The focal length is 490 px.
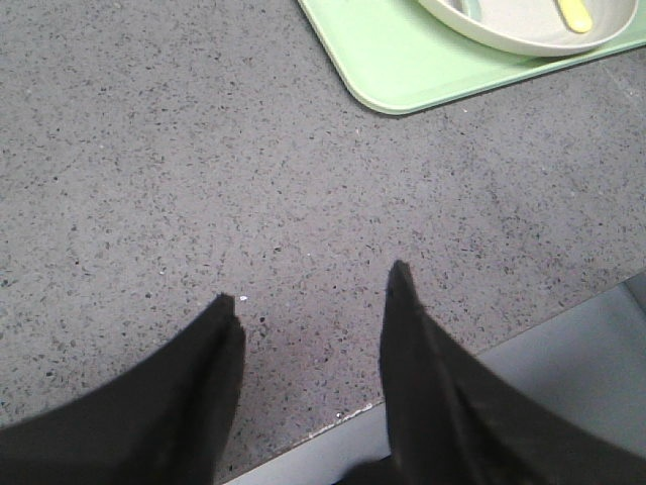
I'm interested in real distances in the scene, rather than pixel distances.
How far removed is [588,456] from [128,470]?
58mm

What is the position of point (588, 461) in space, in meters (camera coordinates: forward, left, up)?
(0.063, -0.033, -0.030)

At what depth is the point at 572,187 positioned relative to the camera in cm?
34.4

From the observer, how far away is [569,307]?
0.989 feet

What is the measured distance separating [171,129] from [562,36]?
322mm

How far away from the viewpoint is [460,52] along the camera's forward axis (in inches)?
14.91

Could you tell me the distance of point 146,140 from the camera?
0.297m

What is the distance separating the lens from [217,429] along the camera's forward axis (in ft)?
0.314

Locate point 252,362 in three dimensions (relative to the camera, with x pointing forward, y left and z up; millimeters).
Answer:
(254, 36, -73)

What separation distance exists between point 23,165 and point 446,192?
0.250m

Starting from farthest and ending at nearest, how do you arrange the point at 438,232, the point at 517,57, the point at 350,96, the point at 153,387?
the point at 517,57 → the point at 350,96 → the point at 438,232 → the point at 153,387

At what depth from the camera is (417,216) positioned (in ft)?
1.016

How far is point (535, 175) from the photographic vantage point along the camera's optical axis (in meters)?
0.342

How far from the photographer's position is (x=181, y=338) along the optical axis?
9.5 cm

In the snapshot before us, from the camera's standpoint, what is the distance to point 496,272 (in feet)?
0.994

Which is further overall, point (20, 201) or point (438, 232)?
point (438, 232)

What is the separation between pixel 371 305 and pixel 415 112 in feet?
0.477

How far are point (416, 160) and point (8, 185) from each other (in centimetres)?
24.0

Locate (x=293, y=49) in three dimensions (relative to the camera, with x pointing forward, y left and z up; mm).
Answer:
(351, 22, 121)

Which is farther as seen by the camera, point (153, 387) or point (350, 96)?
point (350, 96)

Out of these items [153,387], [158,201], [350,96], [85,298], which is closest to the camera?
[153,387]

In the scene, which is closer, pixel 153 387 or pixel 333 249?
pixel 153 387

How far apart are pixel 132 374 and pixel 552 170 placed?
1.091 feet
